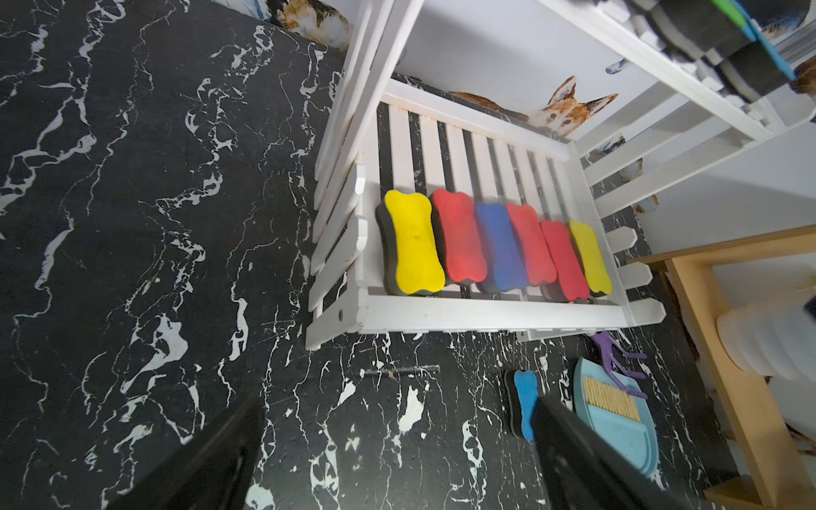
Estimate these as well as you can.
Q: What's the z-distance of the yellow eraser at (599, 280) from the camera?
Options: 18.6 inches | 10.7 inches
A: 10.7 inches
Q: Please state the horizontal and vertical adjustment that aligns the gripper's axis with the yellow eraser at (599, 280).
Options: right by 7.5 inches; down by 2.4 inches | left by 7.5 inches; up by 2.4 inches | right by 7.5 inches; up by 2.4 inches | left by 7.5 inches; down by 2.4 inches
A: right by 7.5 inches; down by 2.4 inches
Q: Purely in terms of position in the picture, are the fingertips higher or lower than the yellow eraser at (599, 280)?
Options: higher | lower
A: lower
